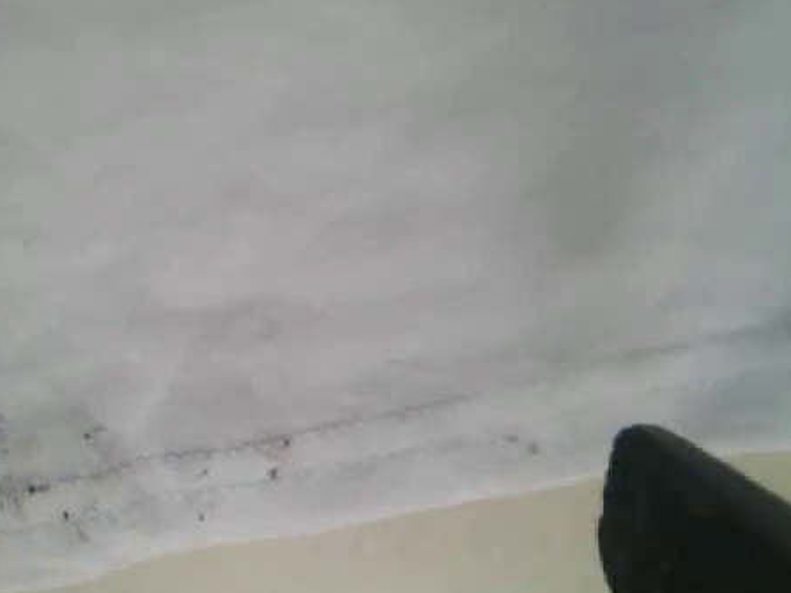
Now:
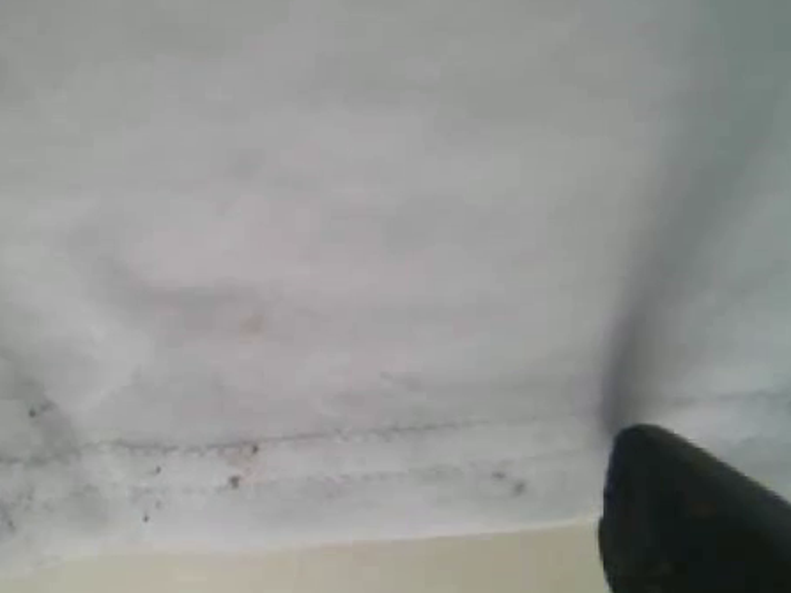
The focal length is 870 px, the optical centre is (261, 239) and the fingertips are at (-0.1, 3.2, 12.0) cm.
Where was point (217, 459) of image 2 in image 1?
[255, 455]
